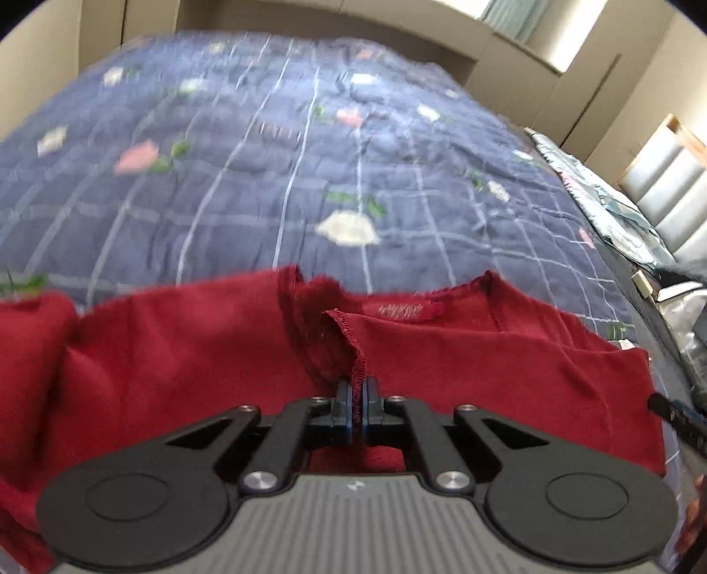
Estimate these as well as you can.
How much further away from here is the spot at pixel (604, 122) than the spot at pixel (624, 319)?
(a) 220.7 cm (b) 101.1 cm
(b)
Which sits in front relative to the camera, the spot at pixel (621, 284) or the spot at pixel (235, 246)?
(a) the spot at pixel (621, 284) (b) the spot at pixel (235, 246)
(b)
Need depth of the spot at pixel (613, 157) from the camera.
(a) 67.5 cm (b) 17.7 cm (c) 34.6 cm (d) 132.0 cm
(d)
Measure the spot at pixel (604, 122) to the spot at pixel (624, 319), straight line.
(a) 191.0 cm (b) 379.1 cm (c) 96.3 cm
(a)
